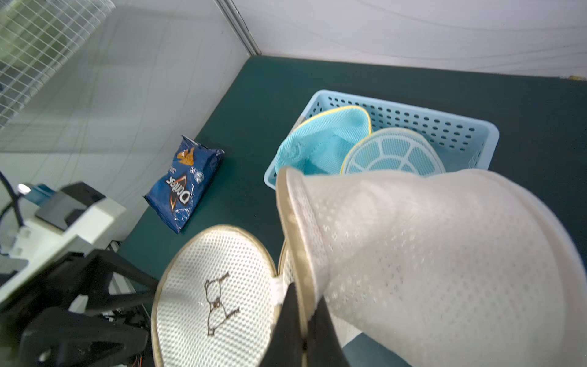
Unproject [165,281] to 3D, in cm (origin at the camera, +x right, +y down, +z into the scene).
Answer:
(-13.5, 9.5, 20.5)

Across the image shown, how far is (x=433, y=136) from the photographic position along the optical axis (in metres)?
0.352

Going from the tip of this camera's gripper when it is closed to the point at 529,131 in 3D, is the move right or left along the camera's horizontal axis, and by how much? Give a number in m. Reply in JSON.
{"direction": "right", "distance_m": 0.367}

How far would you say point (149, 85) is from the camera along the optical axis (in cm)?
56.1

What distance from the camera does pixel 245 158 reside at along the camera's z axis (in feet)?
1.815

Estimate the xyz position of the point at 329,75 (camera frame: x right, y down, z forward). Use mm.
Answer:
(78, -264, 568)

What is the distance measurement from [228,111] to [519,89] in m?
0.706

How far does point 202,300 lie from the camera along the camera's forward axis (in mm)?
202

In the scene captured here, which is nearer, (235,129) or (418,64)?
(418,64)

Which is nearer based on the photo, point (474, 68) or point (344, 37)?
point (474, 68)

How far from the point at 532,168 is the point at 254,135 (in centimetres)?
55.7

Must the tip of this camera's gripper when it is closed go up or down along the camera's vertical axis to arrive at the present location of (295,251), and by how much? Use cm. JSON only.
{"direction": "up", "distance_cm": 2.2}

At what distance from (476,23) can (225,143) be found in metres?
0.610

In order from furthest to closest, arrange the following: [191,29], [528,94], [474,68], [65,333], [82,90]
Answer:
[191,29] → [82,90] → [474,68] → [528,94] → [65,333]

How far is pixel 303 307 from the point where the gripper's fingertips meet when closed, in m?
0.023

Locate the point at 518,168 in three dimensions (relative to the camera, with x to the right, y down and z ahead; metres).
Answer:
(0.332, -0.014, 0.314)

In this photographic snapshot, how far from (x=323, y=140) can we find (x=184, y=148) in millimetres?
412

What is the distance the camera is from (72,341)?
15.9cm

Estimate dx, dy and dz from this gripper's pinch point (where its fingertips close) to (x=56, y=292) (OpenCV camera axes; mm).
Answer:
(-198, 35, 71)

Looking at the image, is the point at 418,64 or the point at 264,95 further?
the point at 264,95

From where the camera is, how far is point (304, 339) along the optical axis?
0.065 m

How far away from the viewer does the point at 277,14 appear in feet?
1.931

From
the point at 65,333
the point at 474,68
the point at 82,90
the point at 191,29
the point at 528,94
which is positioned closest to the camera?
the point at 65,333

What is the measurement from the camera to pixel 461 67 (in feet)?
1.409

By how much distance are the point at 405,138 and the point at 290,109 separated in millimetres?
335

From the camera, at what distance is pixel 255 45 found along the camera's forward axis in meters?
0.738

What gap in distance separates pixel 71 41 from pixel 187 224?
0.396m
